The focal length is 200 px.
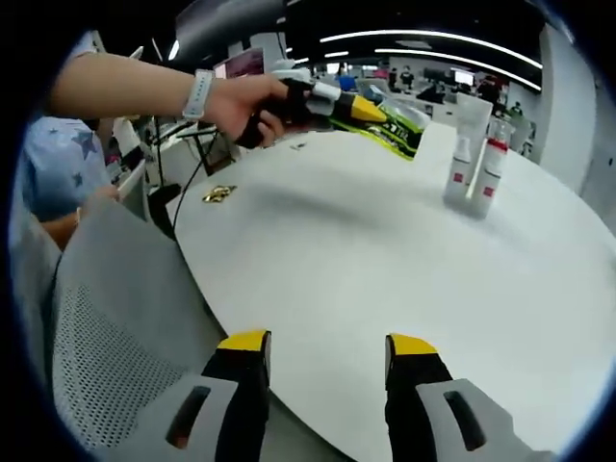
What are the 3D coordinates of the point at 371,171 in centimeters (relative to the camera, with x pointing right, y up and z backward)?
(10.0, 14.0, -38.4)

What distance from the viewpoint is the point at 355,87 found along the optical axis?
85.70 inches

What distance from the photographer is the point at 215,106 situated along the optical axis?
0.577 feet

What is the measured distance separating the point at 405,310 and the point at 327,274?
91 millimetres

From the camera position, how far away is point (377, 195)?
31.9 centimetres

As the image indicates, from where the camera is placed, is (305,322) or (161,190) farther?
(161,190)

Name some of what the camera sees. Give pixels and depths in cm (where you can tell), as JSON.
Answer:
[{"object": "grey mesh chair", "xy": [107, 337]}, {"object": "blue starred shirt", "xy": [48, 158]}, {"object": "round white table", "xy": [366, 260], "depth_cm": 22.9}, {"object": "taller white tube", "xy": [489, 173], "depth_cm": 21.0}]

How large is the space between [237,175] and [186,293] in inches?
12.67

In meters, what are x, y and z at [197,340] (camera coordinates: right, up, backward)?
(-0.134, -0.107, -0.172)

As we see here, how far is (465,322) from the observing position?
0.155 meters

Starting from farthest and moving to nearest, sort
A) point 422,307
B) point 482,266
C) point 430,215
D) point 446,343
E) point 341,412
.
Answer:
point 430,215 → point 482,266 → point 422,307 → point 446,343 → point 341,412

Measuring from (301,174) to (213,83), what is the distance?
0.858ft

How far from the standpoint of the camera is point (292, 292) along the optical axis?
0.208 meters

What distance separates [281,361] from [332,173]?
1.121ft

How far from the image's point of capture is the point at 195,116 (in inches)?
6.80

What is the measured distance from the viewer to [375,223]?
0.271 m

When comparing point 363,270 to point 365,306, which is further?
point 363,270

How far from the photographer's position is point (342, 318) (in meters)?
0.182
